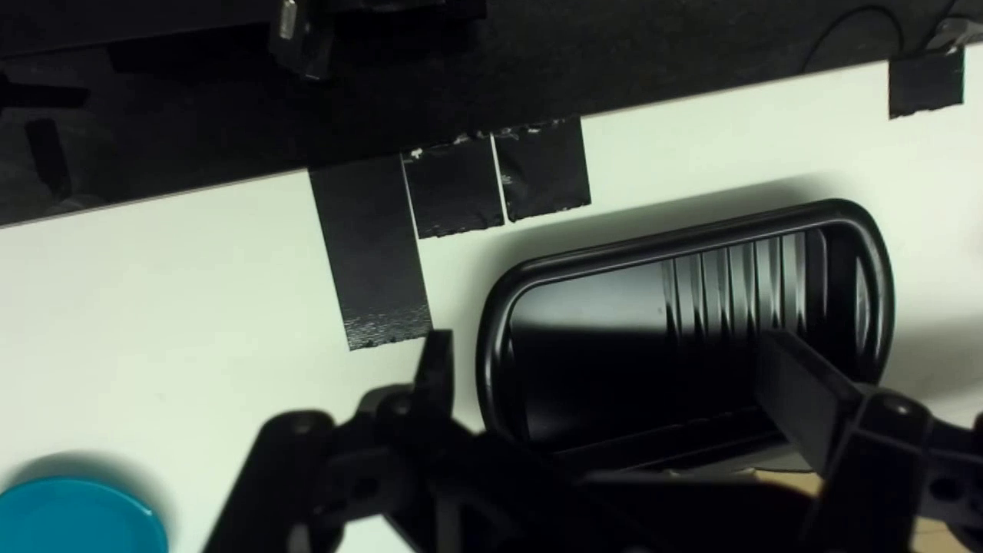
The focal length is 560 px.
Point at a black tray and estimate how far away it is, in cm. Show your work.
Location: (623, 323)
Edges: (479, 391), (893, 307)
Span in pixels = √((893 − 479)² + (391 − 307)²) = 422 px
Actual span ≈ 25.2 cm
Depth = focal length × actual span ÷ span in pixels = 560 × 25.2 ÷ 422 = 33.4 cm
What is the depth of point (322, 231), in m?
0.32
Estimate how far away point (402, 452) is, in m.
0.10
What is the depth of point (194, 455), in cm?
33.9
